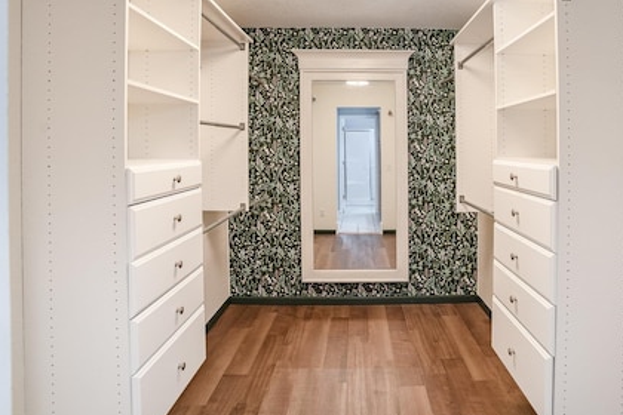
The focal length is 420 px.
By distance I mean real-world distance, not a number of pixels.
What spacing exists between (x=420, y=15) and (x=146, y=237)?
7.96 ft

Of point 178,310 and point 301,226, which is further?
point 301,226

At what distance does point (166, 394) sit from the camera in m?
1.76

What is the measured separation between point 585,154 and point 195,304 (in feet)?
5.79

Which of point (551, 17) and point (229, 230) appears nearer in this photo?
point (551, 17)

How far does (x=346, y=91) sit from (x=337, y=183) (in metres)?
0.74

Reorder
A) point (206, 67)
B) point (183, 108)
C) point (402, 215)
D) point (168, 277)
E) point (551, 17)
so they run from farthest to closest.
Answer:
point (402, 215) → point (206, 67) → point (183, 108) → point (168, 277) → point (551, 17)

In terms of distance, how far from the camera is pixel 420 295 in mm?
3423

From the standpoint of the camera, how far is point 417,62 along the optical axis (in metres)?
3.24

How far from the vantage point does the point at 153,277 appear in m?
1.63

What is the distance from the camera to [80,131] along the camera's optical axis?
55.7 inches

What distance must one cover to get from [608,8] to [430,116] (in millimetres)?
2006

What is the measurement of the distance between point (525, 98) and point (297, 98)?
1949mm

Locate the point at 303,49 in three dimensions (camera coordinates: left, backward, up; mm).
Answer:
(53, -3286, 1263)

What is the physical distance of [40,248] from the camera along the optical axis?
1436 millimetres

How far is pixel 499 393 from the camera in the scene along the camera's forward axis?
2.09m

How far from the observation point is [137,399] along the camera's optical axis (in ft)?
5.02

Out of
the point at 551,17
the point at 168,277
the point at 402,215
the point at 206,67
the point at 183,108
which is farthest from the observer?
the point at 402,215

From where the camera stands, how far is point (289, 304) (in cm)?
353

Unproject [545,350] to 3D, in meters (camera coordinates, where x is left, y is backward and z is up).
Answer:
(-0.85, -1.47, -0.52)

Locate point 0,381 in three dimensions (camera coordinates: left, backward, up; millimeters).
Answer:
(355, -559, -199)

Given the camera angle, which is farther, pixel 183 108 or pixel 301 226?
pixel 301 226

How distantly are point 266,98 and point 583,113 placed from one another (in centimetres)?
252
